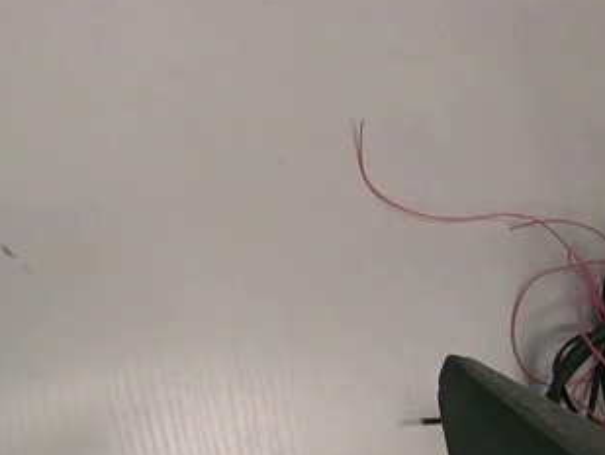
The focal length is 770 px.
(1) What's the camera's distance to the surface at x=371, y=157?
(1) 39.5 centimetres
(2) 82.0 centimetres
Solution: (1)
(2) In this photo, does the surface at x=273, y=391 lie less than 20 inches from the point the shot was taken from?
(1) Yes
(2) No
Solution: (1)
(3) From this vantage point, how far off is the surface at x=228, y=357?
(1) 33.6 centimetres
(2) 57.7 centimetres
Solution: (1)
